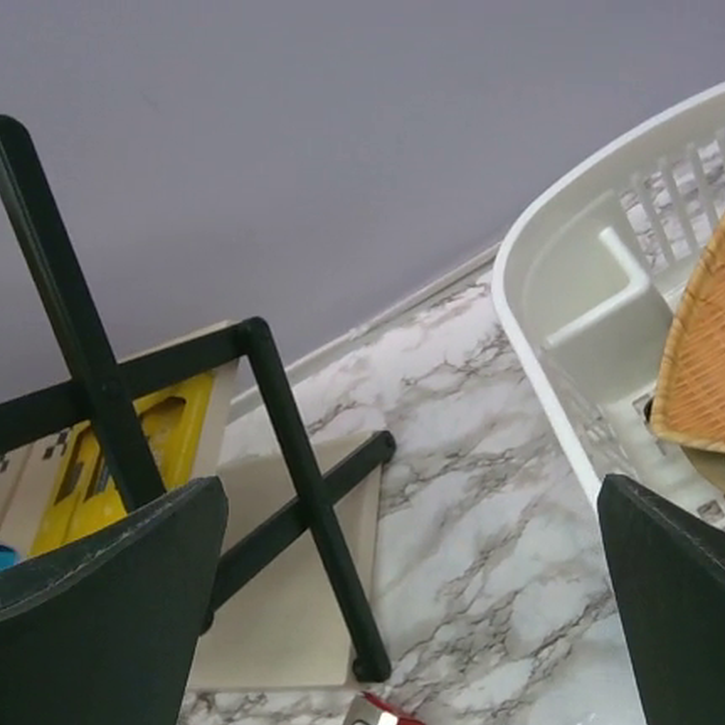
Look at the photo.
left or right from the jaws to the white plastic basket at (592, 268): right
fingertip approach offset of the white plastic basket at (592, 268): 35.0 centimeters
